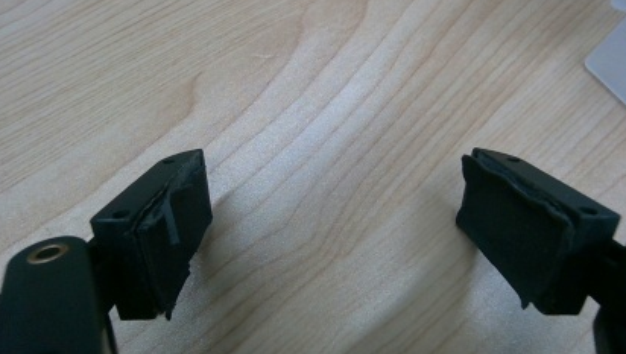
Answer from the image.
point [228, 17] rearward offset from point [339, 306]: 4.5 centimetres
point [290, 312] camera range: 9.1 centimetres
viewer distance to point [46, 87]: 12.2 centimetres
